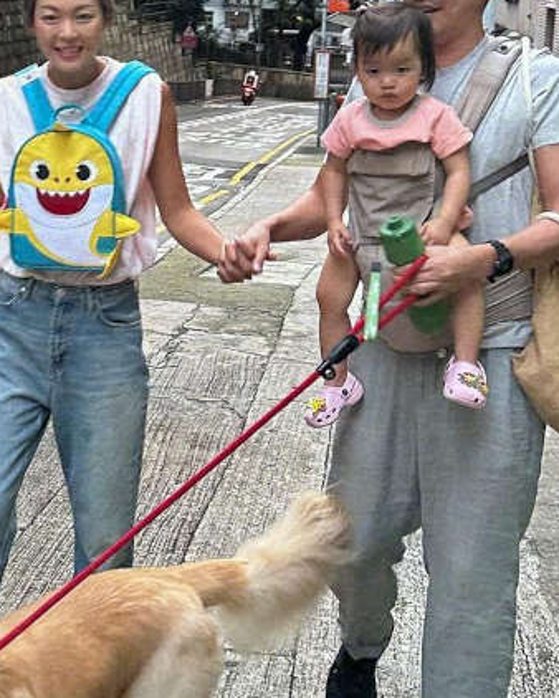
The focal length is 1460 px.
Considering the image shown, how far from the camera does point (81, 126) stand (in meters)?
3.41

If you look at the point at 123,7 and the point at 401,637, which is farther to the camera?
the point at 123,7

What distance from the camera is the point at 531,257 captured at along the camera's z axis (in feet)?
10.5

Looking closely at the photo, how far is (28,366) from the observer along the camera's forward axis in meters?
3.51

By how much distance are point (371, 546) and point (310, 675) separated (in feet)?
2.65

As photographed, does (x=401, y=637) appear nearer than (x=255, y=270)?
No

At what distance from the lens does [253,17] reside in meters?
75.1

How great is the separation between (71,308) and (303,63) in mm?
65443

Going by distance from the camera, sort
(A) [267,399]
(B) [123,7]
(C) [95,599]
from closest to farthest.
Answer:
(C) [95,599]
(A) [267,399]
(B) [123,7]

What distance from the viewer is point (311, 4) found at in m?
65.8

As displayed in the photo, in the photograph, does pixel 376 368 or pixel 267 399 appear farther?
pixel 267 399

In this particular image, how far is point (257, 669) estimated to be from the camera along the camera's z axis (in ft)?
13.8

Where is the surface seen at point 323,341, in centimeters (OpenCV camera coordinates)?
(11, -2, 355)

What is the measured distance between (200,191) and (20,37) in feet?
67.6

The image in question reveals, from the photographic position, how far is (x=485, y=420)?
10.8ft

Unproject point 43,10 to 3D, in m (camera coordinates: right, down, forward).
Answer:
(-0.55, -0.78, 3.33)

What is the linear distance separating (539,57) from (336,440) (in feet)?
3.36

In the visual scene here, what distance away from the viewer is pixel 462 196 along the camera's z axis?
3191 millimetres

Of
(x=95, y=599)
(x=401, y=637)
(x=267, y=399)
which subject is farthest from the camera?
(x=267, y=399)

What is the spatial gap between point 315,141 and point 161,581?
1134 inches

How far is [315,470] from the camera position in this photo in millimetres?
6133

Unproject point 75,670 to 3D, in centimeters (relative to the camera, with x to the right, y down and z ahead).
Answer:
(-41, 64, 292)

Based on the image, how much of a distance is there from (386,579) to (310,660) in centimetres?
76
